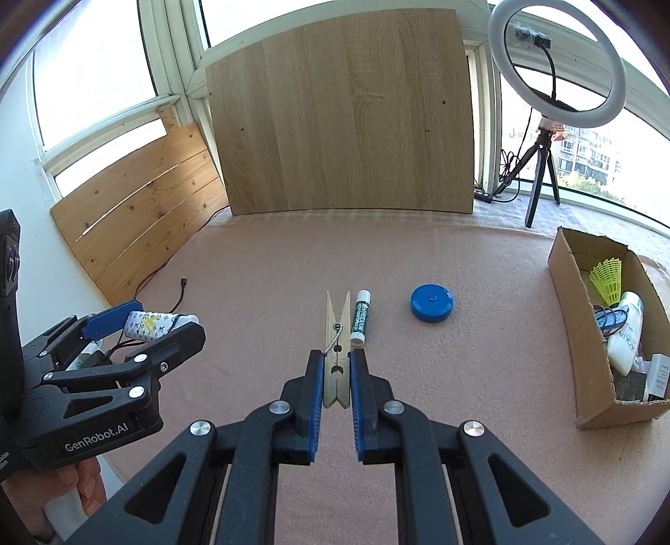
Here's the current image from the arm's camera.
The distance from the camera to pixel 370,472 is 17 centimeters.
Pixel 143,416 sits 7 centimeters from the camera.
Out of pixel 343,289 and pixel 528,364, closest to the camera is pixel 528,364.
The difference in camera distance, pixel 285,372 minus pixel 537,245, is -7 centimeters.
